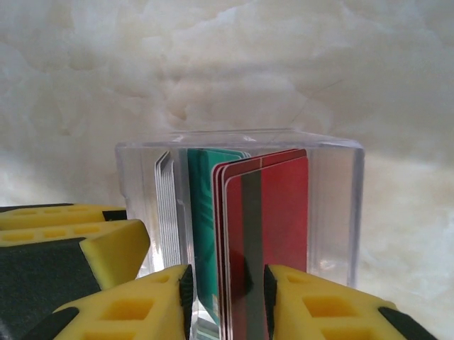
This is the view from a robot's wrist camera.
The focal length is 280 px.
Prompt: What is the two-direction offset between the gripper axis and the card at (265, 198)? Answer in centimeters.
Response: Right 1.3 cm; up 2.1 cm

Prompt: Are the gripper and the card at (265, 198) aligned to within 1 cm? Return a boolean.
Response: False

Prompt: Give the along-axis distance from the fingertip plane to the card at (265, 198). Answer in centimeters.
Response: 1.7 cm

